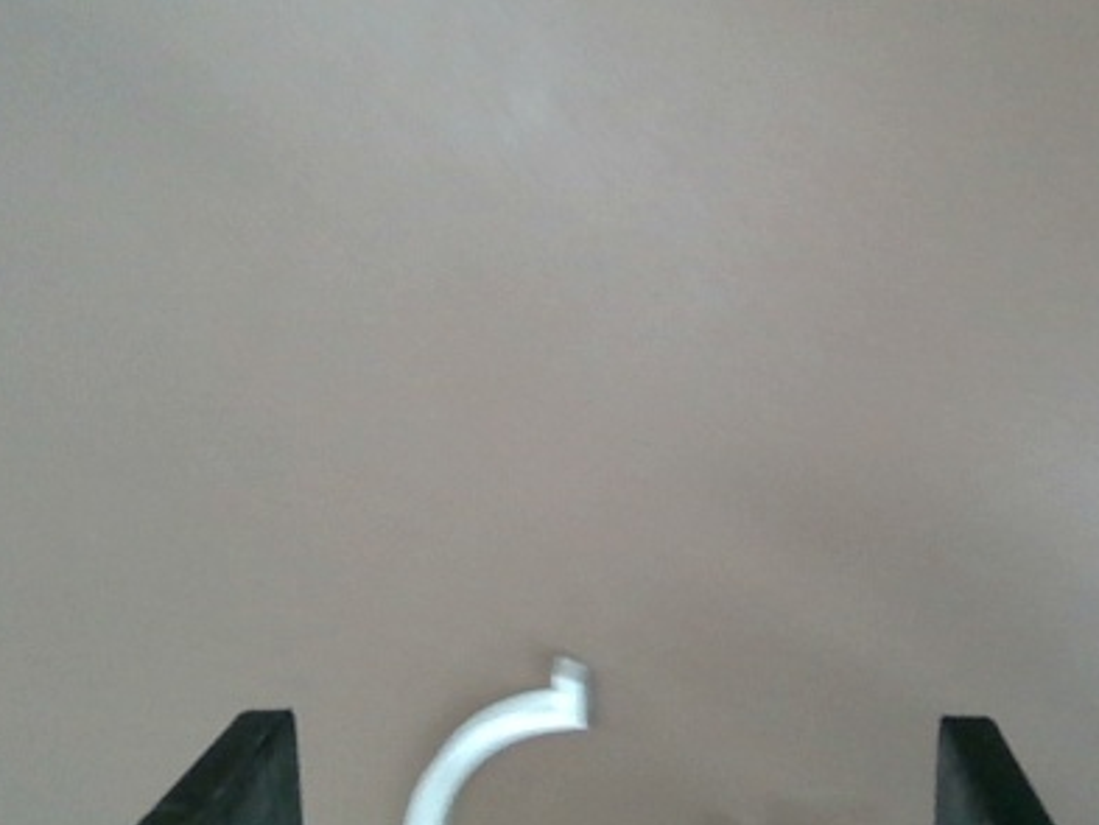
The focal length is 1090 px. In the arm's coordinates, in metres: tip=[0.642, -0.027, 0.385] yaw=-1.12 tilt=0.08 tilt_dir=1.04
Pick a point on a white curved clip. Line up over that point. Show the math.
White curved clip: pixel (524, 717)
Where the gripper would land: (700, 469)
Gap right in the picture ≈ -0.091 m
Gap up in the picture ≈ -0.124 m
Picture right, in the arm's axes = (cos(yaw), sin(yaw)) = (cos(-1.12), sin(-1.12)) = (0.436, -0.900)
Picture up, in the arm's axes = (-sin(yaw), cos(yaw)) = (0.900, 0.436)
Move = gap right · picture right + gap up · picture up = -0.091 · (0.436, -0.900) + (-0.124) · (0.900, 0.436) = (-0.151, 0.028) m
Goal = tip + move = (0.642, -0.027) + (-0.151, 0.028) = (0.491, 0.001) m
Distance to move = √((-0.151)² + 0.028²) = 0.154 m
Lined up before moving (within 0.02 m)? 0.154 ≥ 0.02, so no
